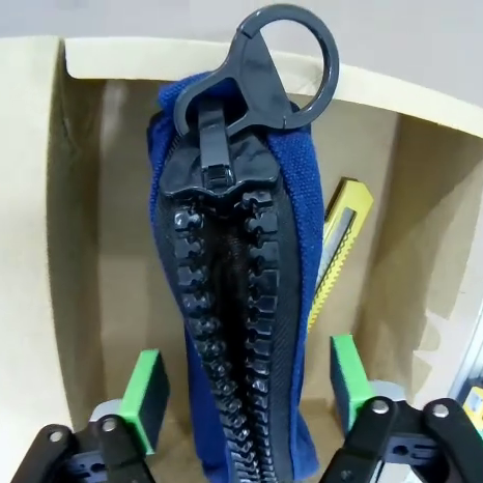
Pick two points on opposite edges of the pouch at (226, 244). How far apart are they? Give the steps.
Real size ≈ 5.1 cm
Edge pixels: (156, 241), (320, 250)
Apparent size = sqrt((320 - 156)^2 + (250 - 241)^2) = 164 px
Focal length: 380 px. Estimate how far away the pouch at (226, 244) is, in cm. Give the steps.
Distance from the camera = focal length * real size / apparent size = 380 * 5.1 / 164 = 11.8 cm
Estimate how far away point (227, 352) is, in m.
0.117
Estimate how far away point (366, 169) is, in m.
0.224
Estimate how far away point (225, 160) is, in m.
0.099
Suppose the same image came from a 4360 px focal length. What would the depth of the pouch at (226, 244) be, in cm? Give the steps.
Distance from the camera = focal length * real size / apparent size = 4360 * 5.1 / 164 = 135.6 cm
